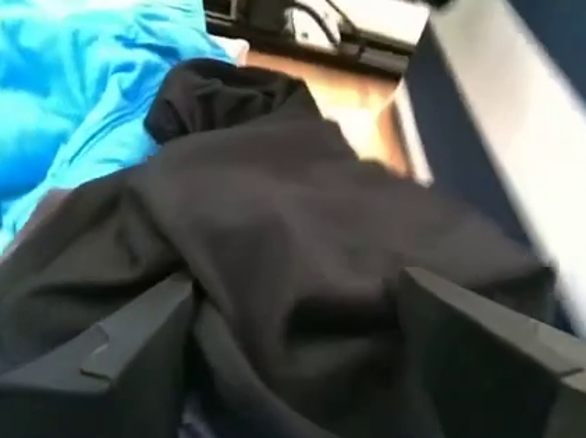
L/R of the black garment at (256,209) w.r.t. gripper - left
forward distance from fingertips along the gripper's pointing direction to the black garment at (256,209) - 3.5 centimetres
